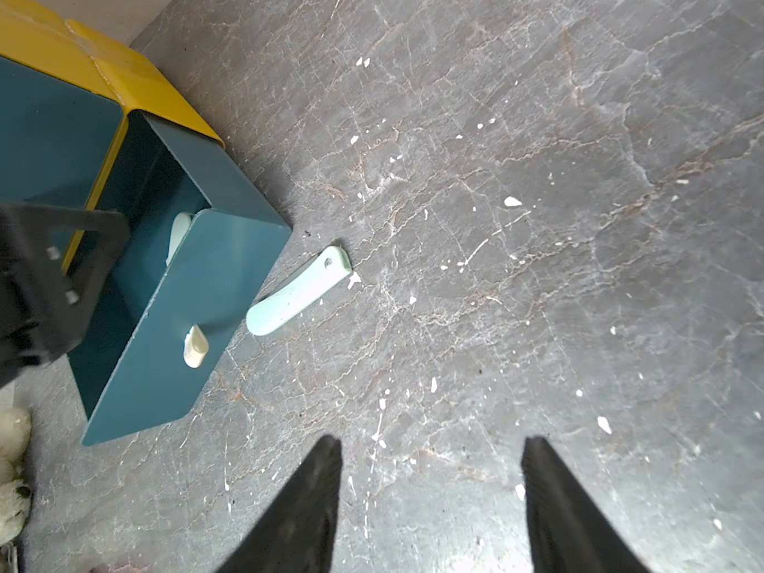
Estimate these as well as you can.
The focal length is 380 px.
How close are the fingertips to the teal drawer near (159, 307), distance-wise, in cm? 22.2 cm
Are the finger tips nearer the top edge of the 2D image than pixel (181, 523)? yes
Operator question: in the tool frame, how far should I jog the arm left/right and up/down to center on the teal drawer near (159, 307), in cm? left: 17.4 cm / down: 5.4 cm
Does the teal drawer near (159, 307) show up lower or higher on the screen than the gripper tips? higher
